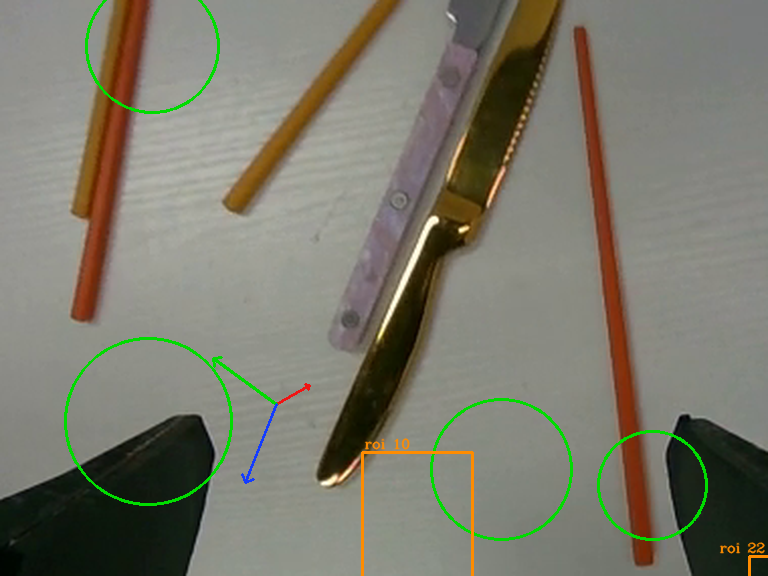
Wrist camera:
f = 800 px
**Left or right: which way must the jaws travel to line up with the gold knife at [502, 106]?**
For the gold knife at [502, 106], it's right.

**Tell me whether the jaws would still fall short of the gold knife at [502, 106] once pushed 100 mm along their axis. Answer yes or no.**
Yes.

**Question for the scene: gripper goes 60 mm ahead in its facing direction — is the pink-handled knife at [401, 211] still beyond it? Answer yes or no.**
Yes.

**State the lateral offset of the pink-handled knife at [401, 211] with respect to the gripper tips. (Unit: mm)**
My estimate is 12 mm left.

